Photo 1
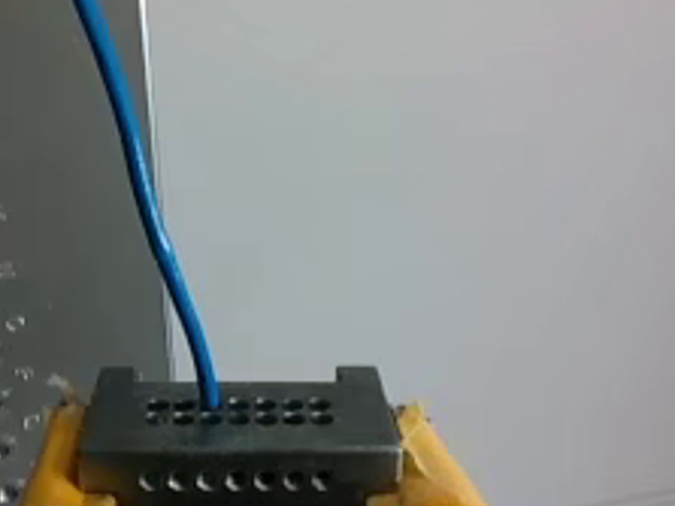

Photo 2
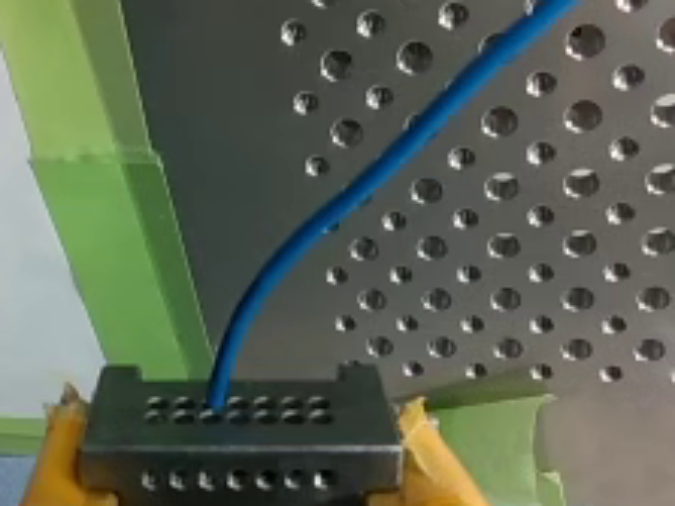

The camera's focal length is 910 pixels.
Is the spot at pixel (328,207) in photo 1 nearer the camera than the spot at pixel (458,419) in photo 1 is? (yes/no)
Yes

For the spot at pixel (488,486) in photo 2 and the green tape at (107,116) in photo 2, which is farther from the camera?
spot at pixel (488,486) in photo 2

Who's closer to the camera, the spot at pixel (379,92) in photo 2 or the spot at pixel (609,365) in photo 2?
spot at pixel (379,92) in photo 2

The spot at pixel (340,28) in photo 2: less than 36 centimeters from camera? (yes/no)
Yes

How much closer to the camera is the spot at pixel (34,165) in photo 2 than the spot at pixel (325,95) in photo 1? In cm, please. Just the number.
70.8

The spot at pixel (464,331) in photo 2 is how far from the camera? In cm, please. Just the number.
29.8

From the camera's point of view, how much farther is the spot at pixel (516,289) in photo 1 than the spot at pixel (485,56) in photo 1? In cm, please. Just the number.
15.9

